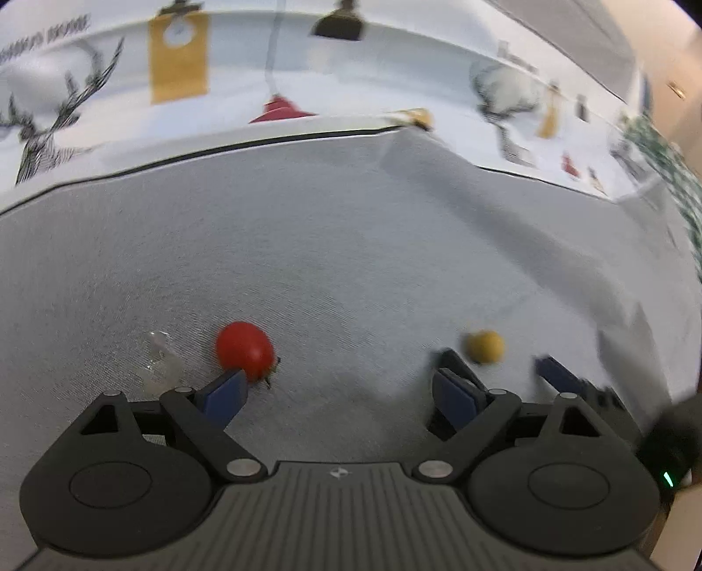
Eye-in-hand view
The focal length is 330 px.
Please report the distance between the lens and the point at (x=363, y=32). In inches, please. 10.8 inches
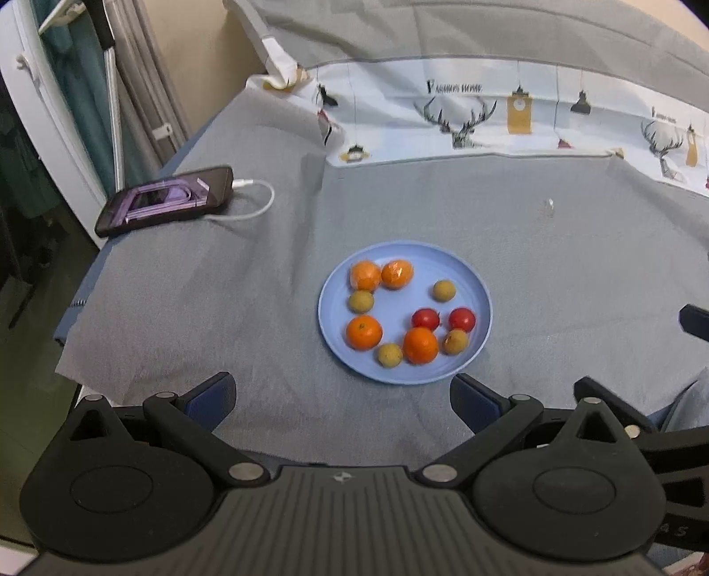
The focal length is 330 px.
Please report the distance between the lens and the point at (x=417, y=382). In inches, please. 12.3 inches
